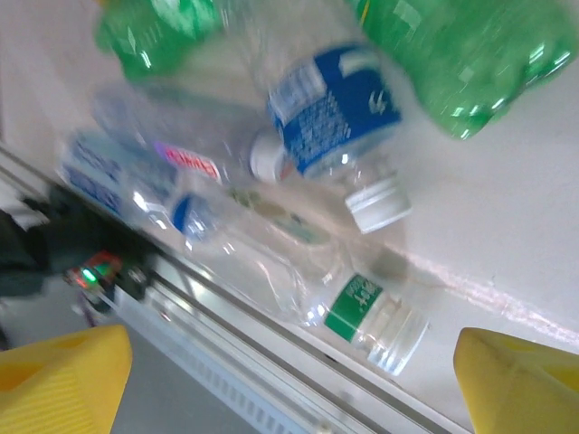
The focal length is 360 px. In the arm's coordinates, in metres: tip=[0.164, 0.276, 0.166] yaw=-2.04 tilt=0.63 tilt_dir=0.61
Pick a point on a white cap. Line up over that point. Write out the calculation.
White cap: at (378, 205)
Where the gripper would land: (422, 235)
Error right in the picture ≈ -0.014 m
Error up in the picture ≈ 0.022 m
Picture right, in the arm's axes = (cos(yaw), sin(yaw)) = (cos(-2.04), sin(-2.04)) = (-0.452, -0.892)
Picture up, in the arm's axes = (-sin(yaw), cos(yaw)) = (0.892, -0.452)
Move = error right × picture right + error up × picture up = -0.014 × (-0.452, -0.892) + 0.022 × (0.892, -0.452) = (0.026, 0.003) m
Target = tip + move = (0.164, 0.276) + (0.026, 0.003) = (0.190, 0.279) m
Length of the move = √(0.026² + 0.003²) = 0.026 m
Lined up to begin with (within 0.02 m)? 0.026 ≥ 0.02, so no
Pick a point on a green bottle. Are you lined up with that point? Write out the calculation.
Green bottle: at (151, 35)
Where the gripper would land: (422, 235)
Error right in the picture ≈ -0.172 m
Error up in the picture ≈ 0.126 m
Picture right, in the arm's axes = (cos(yaw), sin(yaw)) = (cos(-2.04), sin(-2.04)) = (-0.452, -0.892)
Picture up, in the arm's axes = (-sin(yaw), cos(yaw)) = (0.892, -0.452)
Move = error right × picture right + error up × picture up = -0.172 × (-0.452, -0.892) + 0.126 × (0.892, -0.452) = (0.190, 0.096) m
Target = tip + move = (0.164, 0.276) + (0.190, 0.096) = (0.354, 0.372) m
Length of the move = √(0.190² + 0.096²) = 0.213 m
Lined up (within 0.02 m)? 0.213 ≥ 0.02, so no
